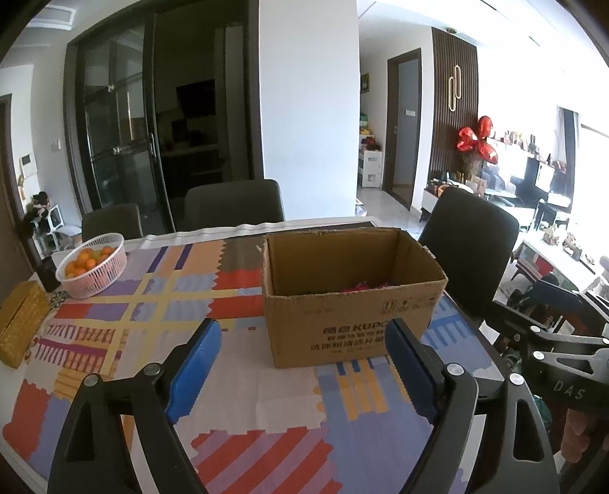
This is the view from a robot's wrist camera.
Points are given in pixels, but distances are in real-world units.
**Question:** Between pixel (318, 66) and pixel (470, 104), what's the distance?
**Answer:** 200.4 centimeters.

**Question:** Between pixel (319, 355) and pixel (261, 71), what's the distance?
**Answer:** 142.0 centimeters.

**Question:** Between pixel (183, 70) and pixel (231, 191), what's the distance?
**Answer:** 126.4 centimeters.

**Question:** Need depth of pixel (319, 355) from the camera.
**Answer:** 31.0 centimeters.

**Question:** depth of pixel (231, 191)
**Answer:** 83.5 centimeters.

